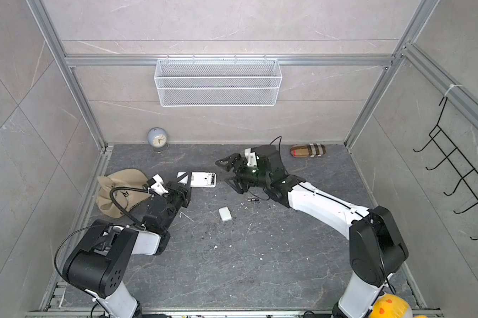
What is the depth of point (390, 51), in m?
0.934
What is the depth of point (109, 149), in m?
1.241
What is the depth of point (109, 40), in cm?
89.3
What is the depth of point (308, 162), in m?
1.163
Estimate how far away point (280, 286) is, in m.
0.830
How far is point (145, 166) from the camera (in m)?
1.144
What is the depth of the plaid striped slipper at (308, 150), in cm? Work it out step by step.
Actual size: about 16.0 cm
Opposite edges: (290, 150), (325, 150)
Size in pixels = 325 - 290 = 35 px
Focal length: about 260 px
Distance from the camera = focal length * actual size / size in pixels = 260 * 16.0 / 35 = 118.9 cm
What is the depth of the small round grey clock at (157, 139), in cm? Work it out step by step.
Actual size: about 12.3 cm
Opposite edges: (157, 126), (157, 152)
Size in pixels = 152 - 126 = 26 px
Distance from the camera = focal length * actual size / size in pixels = 260 * 12.3 / 26 = 123.0 cm
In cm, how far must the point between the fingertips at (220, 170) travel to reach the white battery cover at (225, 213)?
21.3
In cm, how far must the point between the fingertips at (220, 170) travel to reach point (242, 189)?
10.4
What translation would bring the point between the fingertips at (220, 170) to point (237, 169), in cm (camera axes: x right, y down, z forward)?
4.8, -0.6, -10.0
